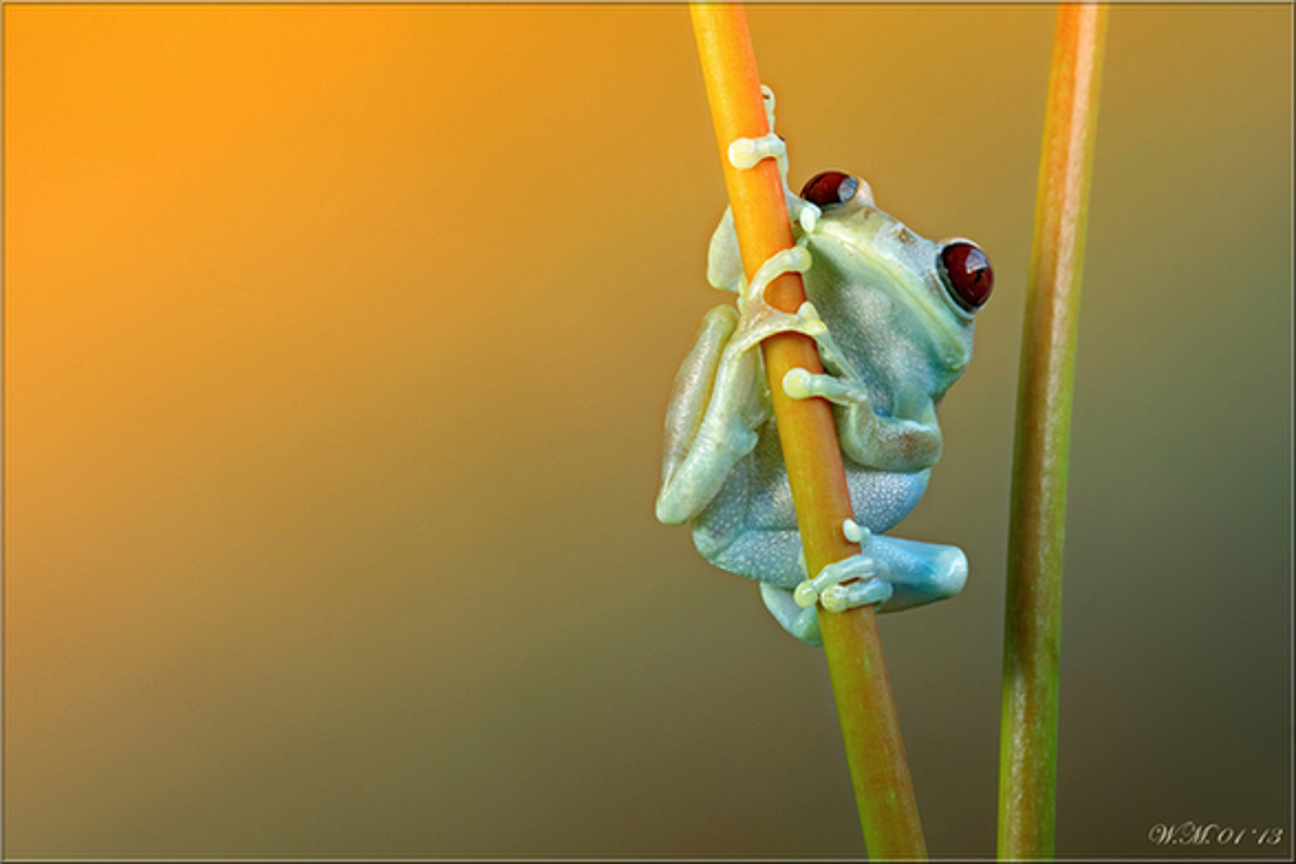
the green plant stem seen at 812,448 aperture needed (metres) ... 0.005
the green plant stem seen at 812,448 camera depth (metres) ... 0.196
